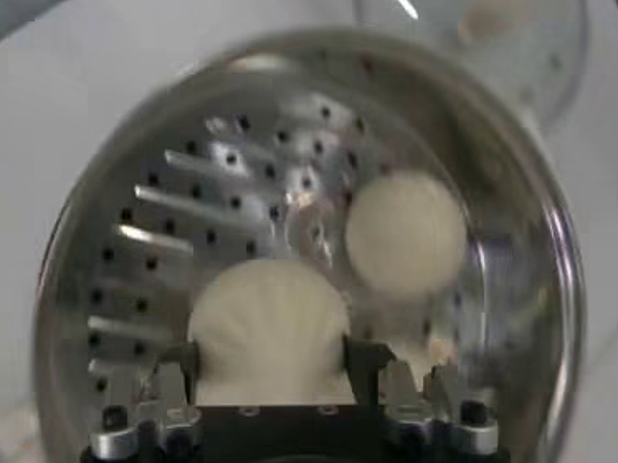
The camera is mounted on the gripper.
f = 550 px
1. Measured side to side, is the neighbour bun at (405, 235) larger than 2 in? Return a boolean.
true
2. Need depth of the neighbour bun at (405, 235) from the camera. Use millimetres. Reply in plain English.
The neighbour bun at (405, 235) lies at roughly 323 mm from the camera.
